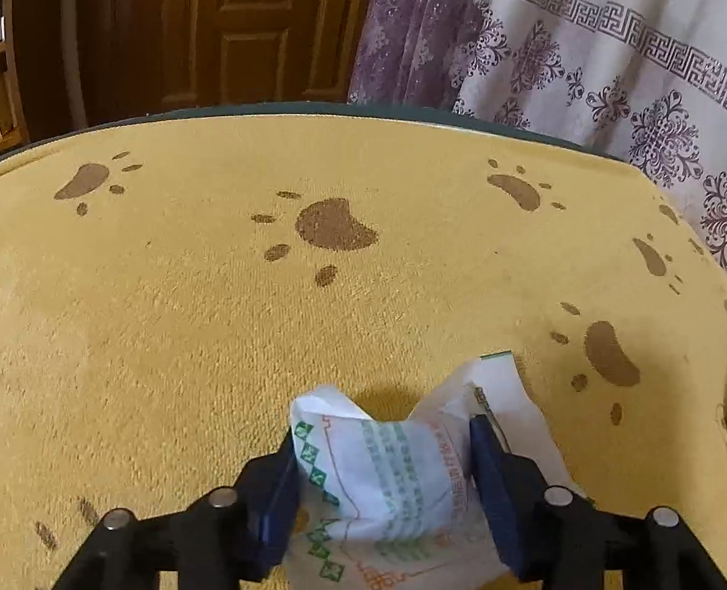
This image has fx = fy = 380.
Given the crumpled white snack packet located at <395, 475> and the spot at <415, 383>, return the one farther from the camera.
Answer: The spot at <415, 383>.
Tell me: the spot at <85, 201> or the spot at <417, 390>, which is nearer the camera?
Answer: The spot at <417, 390>.
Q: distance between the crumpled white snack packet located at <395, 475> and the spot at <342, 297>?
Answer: Around 9.1 cm.
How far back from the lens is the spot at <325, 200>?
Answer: Around 21.0 cm.
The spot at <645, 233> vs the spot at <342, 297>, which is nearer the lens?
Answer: The spot at <342, 297>.
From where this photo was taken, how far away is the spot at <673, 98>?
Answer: Around 30.5 cm.
